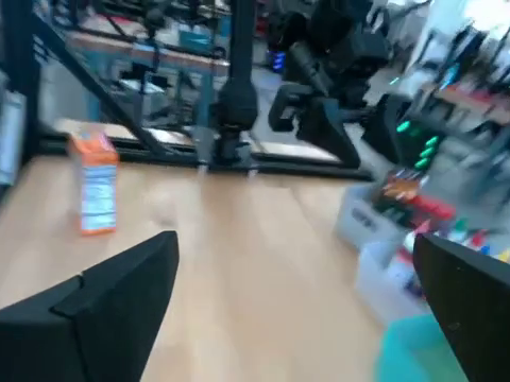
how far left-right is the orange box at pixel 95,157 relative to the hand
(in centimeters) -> 22.1 centimeters left, more or less.
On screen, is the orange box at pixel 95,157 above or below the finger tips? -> In the frame, the orange box at pixel 95,157 is above the finger tips.
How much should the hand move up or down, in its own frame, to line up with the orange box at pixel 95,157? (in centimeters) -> You'd move 5.6 centimeters down.
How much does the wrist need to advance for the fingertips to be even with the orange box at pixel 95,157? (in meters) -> 0.310 meters from the fingertips.
